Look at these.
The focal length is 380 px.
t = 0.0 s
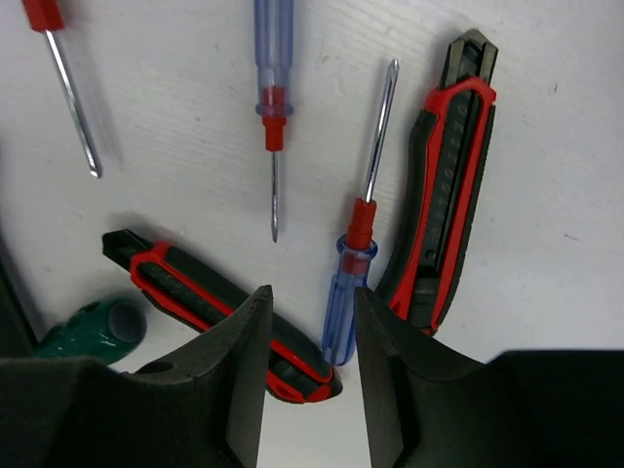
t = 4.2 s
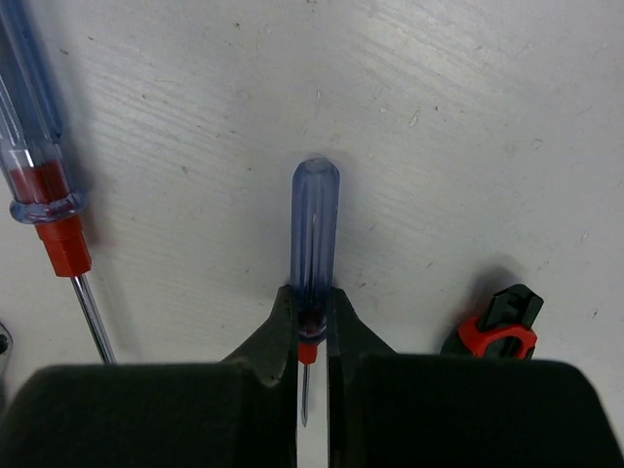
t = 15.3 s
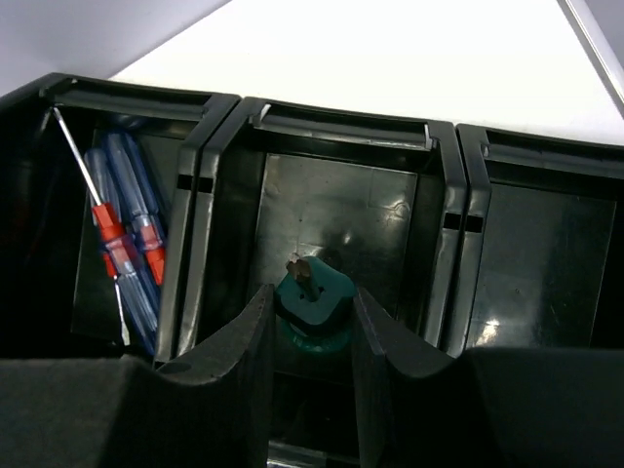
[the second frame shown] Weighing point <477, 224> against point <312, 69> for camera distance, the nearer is point <312, 69>.
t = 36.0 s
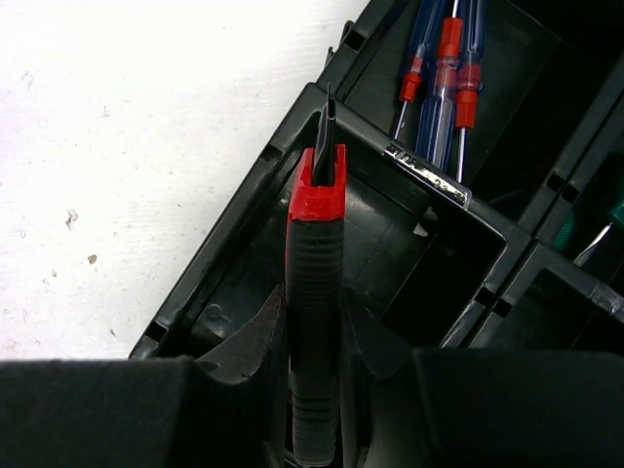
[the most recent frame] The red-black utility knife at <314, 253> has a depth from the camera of 11.2 centimeters.
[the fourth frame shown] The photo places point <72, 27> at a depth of 22.7 centimeters.
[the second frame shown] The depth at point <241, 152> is 12.1 centimeters.
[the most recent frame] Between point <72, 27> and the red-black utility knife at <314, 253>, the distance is 22.7 centimeters.
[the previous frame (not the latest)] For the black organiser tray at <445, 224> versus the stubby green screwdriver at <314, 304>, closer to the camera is the stubby green screwdriver.
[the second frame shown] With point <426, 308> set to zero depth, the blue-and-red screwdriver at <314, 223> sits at -3.1 centimeters.
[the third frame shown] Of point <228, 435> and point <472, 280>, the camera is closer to point <228, 435>.
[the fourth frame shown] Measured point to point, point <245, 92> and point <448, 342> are 18.5 centimeters apart.
